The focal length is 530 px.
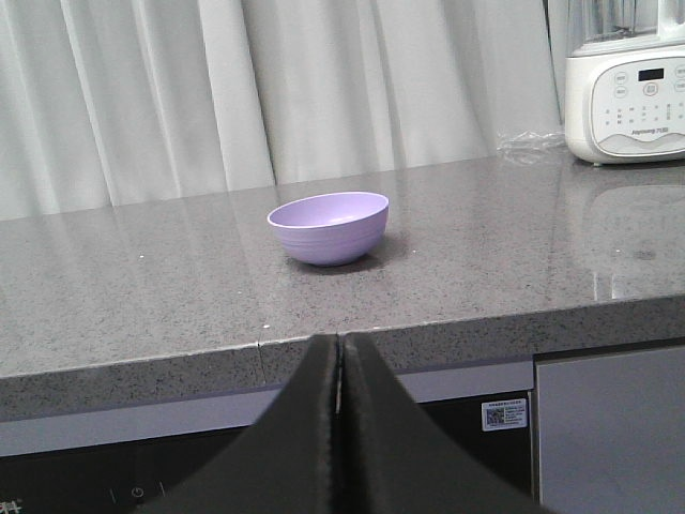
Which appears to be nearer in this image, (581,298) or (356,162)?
(581,298)

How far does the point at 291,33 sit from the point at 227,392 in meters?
0.732

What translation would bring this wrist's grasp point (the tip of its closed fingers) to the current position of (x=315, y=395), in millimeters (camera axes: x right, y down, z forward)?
(-5, -4, -31)

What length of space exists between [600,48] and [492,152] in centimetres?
29.6

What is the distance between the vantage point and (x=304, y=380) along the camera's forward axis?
0.094m

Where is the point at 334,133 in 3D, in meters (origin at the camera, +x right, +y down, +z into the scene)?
(-0.015, -0.204, 1.021)

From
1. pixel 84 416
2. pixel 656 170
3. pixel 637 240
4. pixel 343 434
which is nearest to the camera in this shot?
pixel 343 434

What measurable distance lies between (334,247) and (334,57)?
564 millimetres

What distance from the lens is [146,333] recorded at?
0.477m

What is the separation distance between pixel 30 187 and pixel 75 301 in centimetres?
60.3

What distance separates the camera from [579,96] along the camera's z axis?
0.789m

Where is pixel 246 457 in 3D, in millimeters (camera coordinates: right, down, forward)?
(-13, 29, 71)

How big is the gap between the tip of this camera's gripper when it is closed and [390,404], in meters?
0.034

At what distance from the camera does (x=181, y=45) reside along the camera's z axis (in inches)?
38.35

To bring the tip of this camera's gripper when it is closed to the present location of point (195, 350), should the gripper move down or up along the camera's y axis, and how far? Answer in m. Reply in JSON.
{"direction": "down", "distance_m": 0.060}

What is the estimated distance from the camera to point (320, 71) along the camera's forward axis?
3.251ft

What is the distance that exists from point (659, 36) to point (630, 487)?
591 millimetres

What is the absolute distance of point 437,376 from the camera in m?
0.458

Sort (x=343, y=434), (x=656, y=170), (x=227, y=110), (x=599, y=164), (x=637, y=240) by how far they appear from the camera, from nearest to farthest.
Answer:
(x=343, y=434) < (x=637, y=240) < (x=656, y=170) < (x=599, y=164) < (x=227, y=110)

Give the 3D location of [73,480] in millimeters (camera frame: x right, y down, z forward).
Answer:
(-244, 219, 490)

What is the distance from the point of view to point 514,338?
1.408ft

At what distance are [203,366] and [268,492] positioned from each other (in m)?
0.394

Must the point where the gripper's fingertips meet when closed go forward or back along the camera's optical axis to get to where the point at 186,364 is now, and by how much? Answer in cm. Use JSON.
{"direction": "forward", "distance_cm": 31.4}

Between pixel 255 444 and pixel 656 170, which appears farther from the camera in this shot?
pixel 656 170

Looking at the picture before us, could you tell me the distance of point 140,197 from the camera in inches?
41.44

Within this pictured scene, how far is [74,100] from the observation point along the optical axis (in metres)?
1.004

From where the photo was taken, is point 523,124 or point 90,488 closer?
point 90,488
